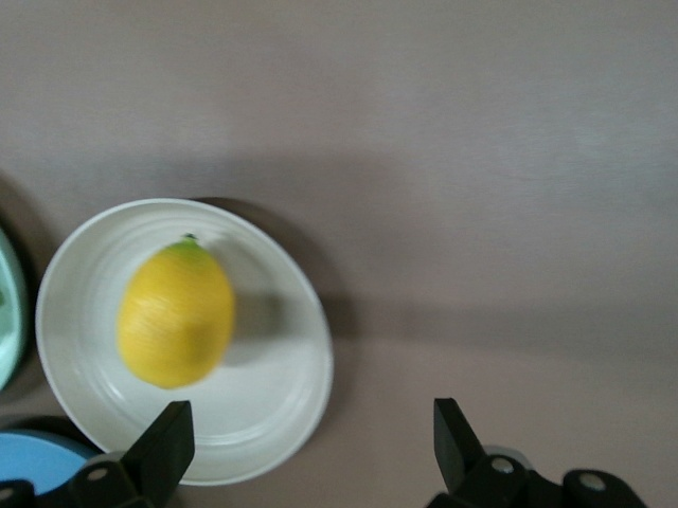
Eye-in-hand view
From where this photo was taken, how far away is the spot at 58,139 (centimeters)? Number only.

27.0

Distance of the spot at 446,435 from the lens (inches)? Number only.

5.1

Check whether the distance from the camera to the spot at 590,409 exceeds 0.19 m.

yes

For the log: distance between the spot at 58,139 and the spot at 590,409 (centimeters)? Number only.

39.4

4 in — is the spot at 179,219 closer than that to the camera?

no

